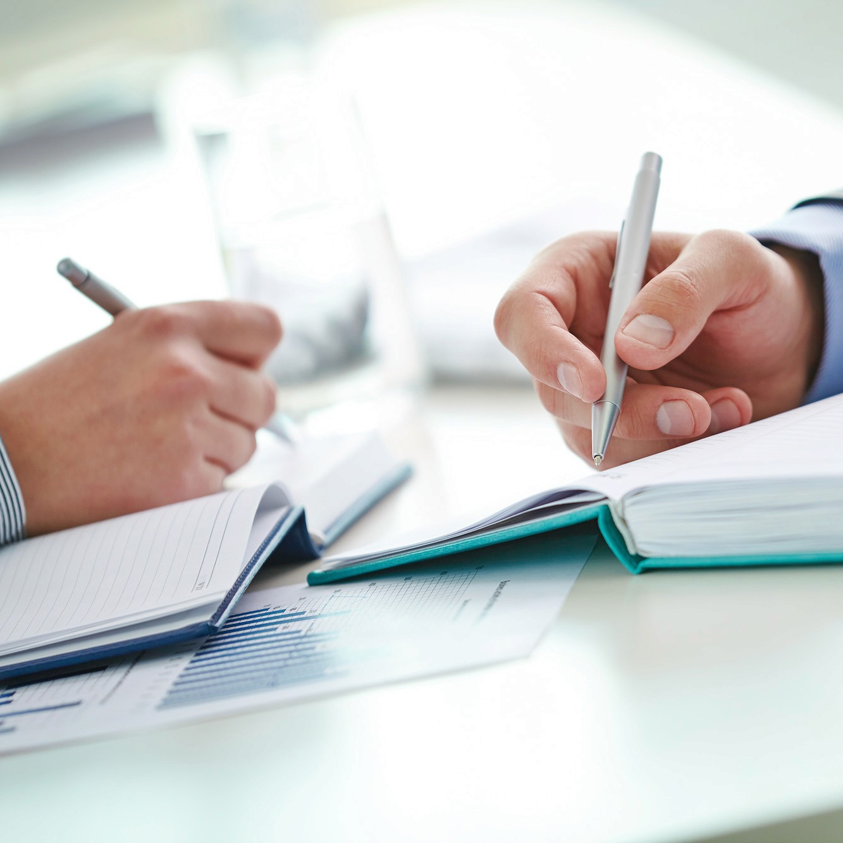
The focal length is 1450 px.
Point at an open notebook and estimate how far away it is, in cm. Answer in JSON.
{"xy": [763, 491], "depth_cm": 48.5}
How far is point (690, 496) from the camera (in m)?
0.495
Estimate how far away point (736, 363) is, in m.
0.682
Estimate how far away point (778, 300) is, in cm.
66.2
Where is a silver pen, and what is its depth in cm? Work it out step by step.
Position in the image: (623, 296)
Edge pixels: (595, 461), (651, 152)
Span in the image = √((651 - 595)² + (461 - 152)²) = 314 px
Actual span ≈ 13.7 cm
Distance = focal length · actual span / span in the image = 1450 · 13.7 / 314 = 63.3 cm
